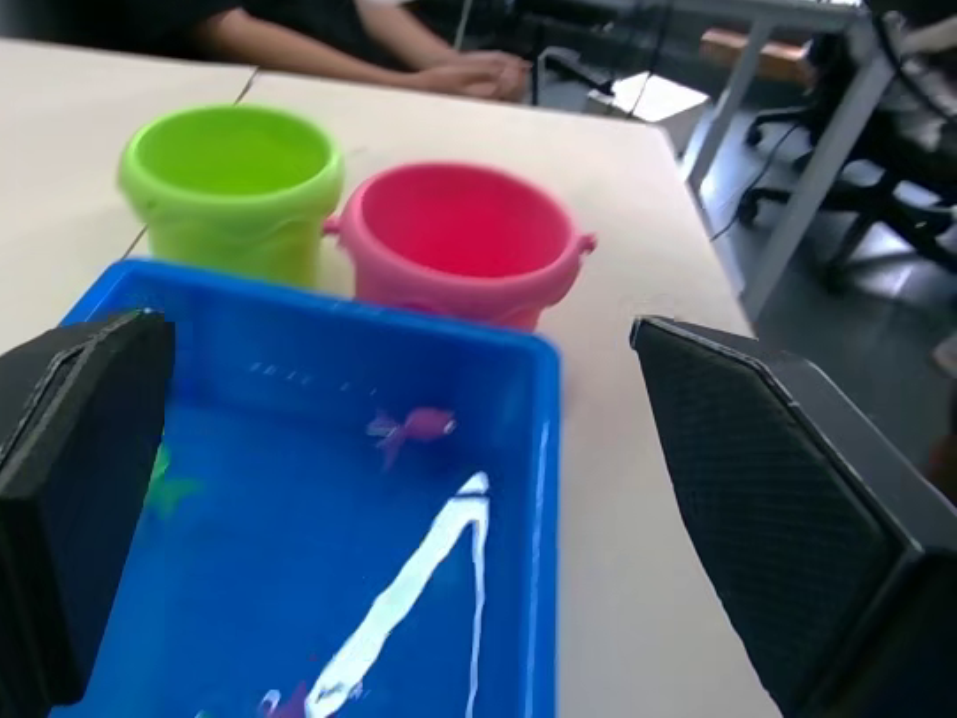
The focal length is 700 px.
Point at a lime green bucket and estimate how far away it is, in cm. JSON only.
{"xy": [246, 204], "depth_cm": 33.7}
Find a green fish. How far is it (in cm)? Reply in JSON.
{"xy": [165, 492], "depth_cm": 30.2}
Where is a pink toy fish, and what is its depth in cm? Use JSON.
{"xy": [428, 425], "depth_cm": 32.5}
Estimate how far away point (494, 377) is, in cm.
30.8
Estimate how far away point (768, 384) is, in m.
0.071
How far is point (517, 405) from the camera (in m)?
0.304
